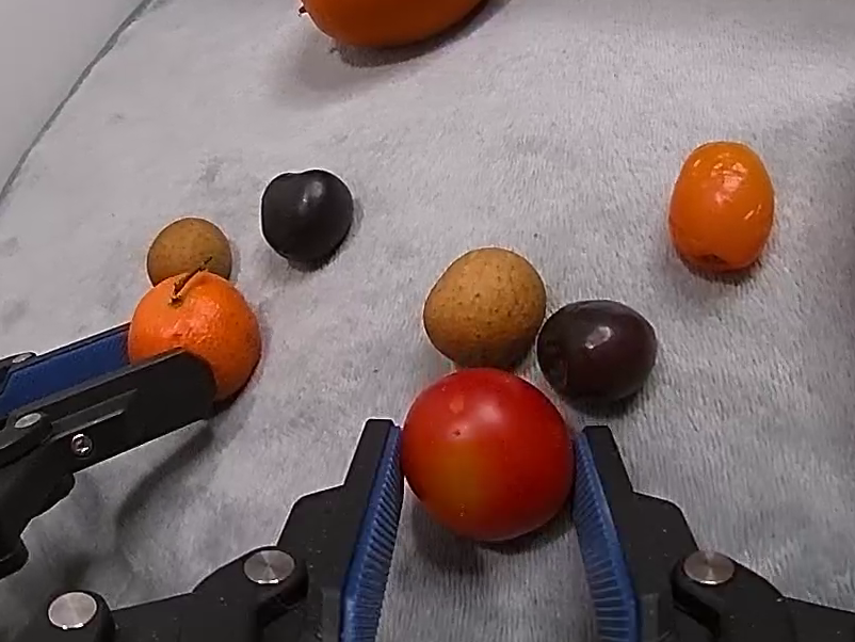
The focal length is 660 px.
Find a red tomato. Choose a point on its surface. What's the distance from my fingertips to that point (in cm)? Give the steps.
Where the fingertips would meet: pixel (486, 457), depth ≈ 12.9 cm
Red tomato: pixel (484, 448), depth ≈ 10.6 cm
Ahead = object depth − fingertip depth = 10.6 − 12.9 = -2.3 cm
Right of the fingertips ≈ 0.0 cm
Down from the fingertips ≈ -0.8 cm
Distance = √(ahead² + right² + down²) = √((-2.3)² + 0.0² + (-0.8)²) = 2.4 cm
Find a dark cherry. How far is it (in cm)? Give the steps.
Position in the image: (596, 351)
Opposite edges: (536, 351), (656, 351)
Apparent span = 656 − 536 = 120 px
Physical span ≈ 2.4 cm
Depth = focal length × physical span ÷ apparent span = 660 × 2.4 ÷ 120 = 13.2 cm
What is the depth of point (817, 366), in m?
0.120
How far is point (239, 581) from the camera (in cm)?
7.3
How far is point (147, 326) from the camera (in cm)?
15.8
